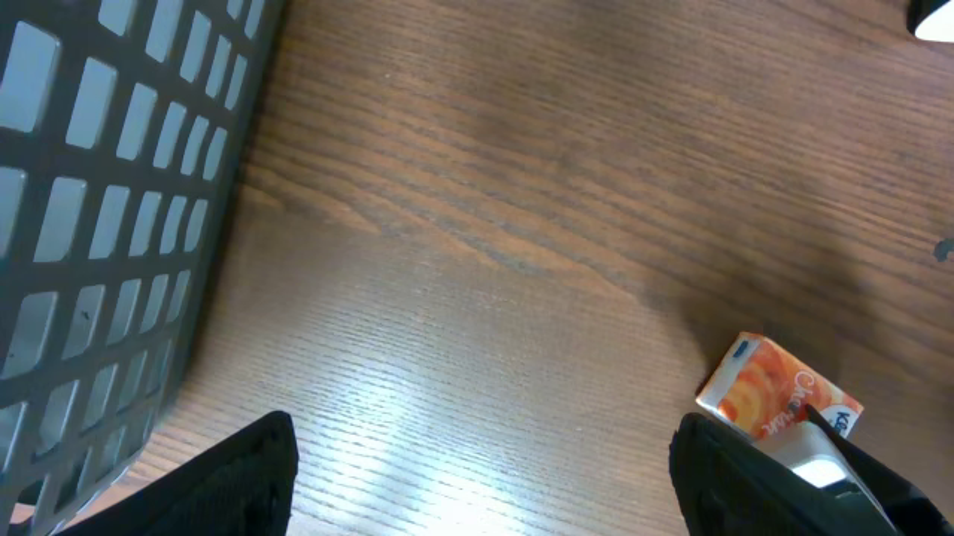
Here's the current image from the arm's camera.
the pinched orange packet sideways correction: 6.2 in to the right
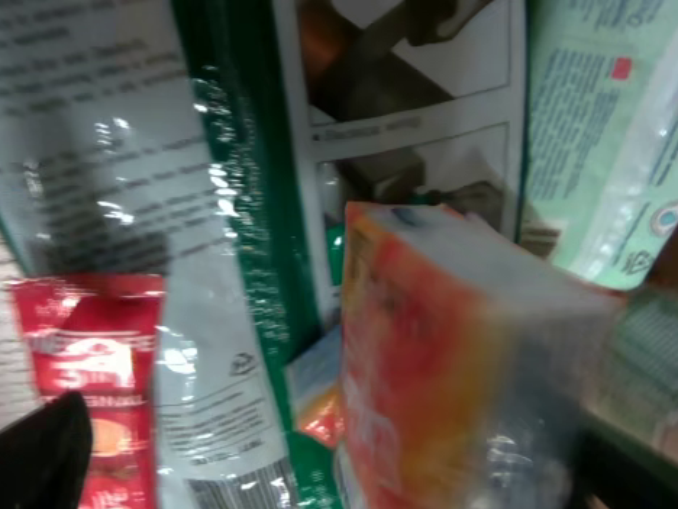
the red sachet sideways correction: 2.0 in to the left
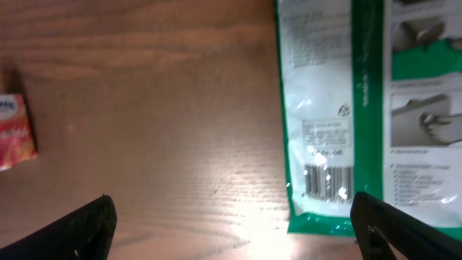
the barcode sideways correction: 3.2 in to the right
